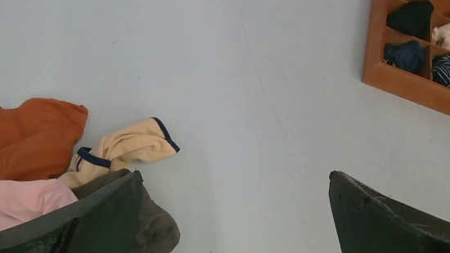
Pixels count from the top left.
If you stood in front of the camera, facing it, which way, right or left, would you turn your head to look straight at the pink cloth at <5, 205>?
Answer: right
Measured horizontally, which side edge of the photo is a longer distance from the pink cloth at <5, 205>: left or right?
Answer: right
